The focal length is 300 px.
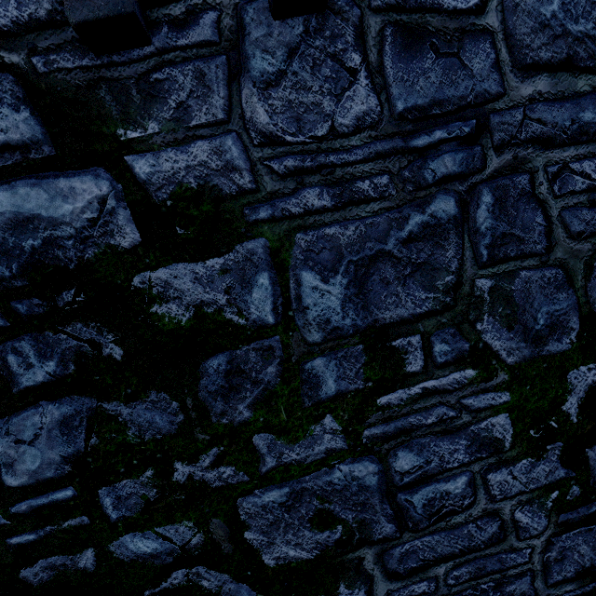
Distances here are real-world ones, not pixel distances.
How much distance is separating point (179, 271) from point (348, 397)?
1.41 metres

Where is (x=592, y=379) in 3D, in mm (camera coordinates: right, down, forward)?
(2278, 630, 2303)

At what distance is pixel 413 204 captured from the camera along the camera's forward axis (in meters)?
1.94

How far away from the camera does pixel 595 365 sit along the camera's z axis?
229 cm

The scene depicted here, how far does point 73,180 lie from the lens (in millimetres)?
1692

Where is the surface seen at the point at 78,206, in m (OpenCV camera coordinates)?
(-1.26, -0.53, 1.72)

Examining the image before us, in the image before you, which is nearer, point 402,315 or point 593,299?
point 402,315

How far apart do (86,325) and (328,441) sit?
1.76 meters

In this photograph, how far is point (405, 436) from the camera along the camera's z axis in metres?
2.19

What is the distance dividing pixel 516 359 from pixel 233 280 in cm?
212

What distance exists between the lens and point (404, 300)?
2.03 meters

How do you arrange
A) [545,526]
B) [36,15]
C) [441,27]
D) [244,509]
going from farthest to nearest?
[545,526]
[244,509]
[441,27]
[36,15]

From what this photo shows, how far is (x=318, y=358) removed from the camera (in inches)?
79.6

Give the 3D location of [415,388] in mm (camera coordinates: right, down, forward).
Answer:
(846, 652, 2141)

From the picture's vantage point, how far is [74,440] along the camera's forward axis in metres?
1.92

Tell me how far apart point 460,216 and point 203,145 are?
169 cm

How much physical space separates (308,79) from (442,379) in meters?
2.15

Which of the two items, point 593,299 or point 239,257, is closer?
point 239,257

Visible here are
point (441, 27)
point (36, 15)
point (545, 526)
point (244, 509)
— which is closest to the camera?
point (36, 15)

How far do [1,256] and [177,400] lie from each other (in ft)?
4.30

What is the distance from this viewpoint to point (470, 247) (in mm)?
2025

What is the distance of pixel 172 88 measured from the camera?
5.51ft
